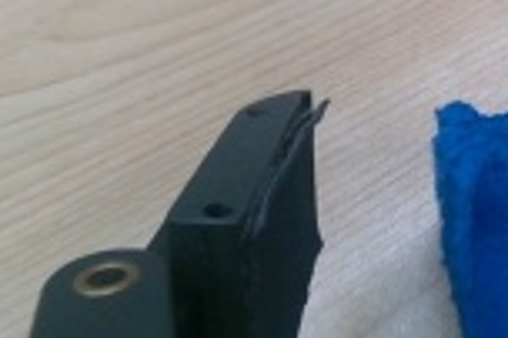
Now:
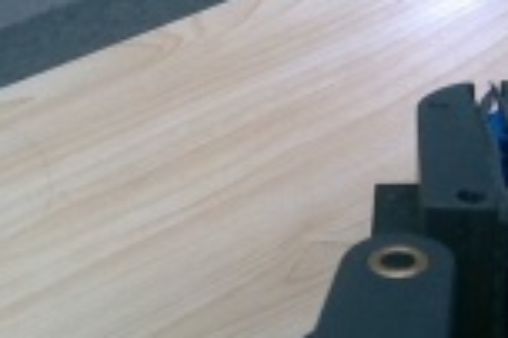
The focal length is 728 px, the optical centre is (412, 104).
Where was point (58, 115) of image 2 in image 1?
out of view
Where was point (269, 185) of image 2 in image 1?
out of view
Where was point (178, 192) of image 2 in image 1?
out of view
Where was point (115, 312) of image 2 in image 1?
out of view
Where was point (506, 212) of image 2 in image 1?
on the gripper
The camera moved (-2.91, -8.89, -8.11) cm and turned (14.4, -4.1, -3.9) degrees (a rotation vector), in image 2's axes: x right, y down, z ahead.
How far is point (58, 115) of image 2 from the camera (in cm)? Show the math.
Same point in image 1: out of view, so can't triangulate
Estimated depth ≈ 36.5 cm
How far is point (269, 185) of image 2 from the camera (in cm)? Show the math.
Same point in image 1: out of view, so can't triangulate
Estimated depth ≈ 32.9 cm
